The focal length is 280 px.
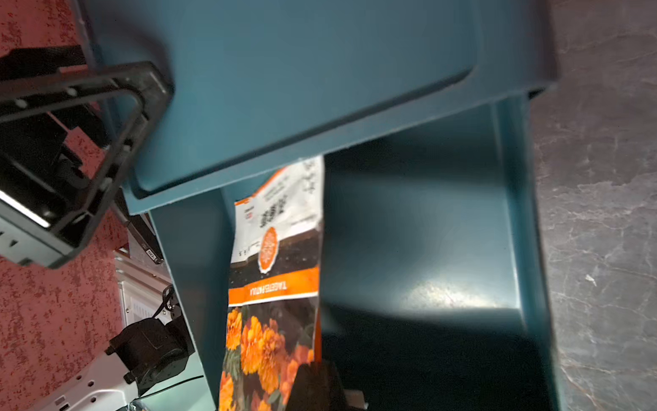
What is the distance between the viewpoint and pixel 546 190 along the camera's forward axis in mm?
255

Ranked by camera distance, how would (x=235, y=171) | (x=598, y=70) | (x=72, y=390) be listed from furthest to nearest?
(x=72, y=390)
(x=598, y=70)
(x=235, y=171)

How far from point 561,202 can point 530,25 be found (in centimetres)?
24.3

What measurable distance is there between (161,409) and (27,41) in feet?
2.457

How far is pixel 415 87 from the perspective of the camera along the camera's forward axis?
0.080 m

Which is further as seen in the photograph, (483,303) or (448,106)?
(483,303)

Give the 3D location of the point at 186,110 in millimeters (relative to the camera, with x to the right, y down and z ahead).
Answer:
(-63, -39, 124)

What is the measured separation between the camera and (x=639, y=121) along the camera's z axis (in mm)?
224

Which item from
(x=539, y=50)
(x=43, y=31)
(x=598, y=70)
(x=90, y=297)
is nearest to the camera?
(x=539, y=50)

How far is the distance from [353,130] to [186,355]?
46.8cm

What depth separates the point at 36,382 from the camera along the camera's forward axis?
53.6 cm

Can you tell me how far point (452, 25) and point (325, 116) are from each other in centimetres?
4.0

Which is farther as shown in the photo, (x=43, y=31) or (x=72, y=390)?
(x=43, y=31)

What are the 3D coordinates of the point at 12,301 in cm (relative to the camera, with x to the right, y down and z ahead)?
(-58.5, 16.5, 48.7)

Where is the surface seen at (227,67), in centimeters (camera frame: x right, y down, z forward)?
(-3.9, -5.0, 11.1)

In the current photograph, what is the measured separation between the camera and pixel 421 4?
76 mm

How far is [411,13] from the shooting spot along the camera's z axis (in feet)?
0.255

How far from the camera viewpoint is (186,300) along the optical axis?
0.565 feet

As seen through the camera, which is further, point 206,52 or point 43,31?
point 43,31

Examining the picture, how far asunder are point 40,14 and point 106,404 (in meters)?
0.599

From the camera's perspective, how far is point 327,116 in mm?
93

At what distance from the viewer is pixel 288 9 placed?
0.096m

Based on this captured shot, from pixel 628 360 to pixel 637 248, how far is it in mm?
91
